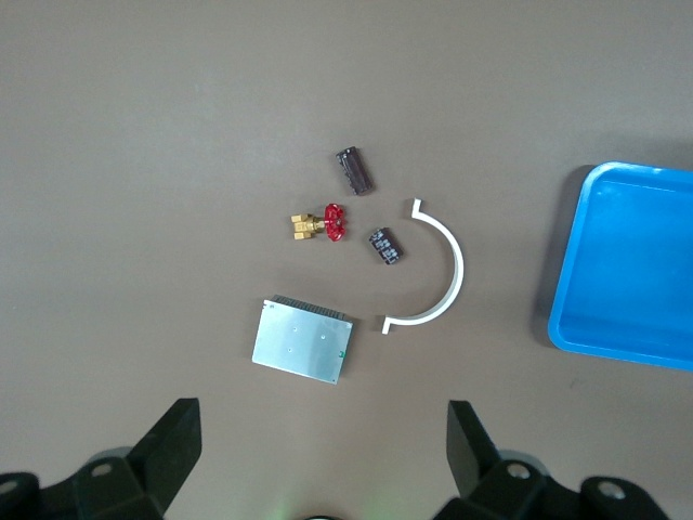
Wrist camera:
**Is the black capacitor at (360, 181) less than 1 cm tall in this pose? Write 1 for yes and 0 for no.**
0

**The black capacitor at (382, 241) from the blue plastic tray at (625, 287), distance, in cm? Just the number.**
35.5

